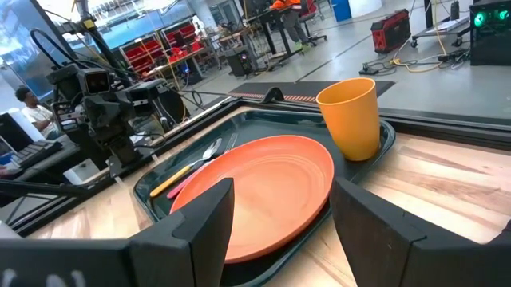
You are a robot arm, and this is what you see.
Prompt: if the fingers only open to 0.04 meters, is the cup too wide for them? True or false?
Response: true

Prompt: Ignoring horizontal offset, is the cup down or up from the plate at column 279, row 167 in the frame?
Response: up

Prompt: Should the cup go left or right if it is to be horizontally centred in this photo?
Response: left

